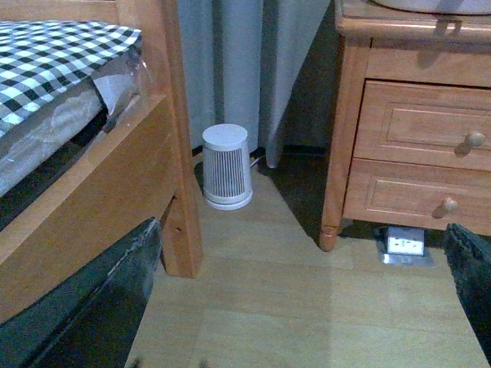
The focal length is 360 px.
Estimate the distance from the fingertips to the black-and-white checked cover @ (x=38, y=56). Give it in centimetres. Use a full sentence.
Measured at the fingertips, my distance to the black-and-white checked cover @ (x=38, y=56) is 33.0 centimeters.

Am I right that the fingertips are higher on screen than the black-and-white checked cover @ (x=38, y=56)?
No.

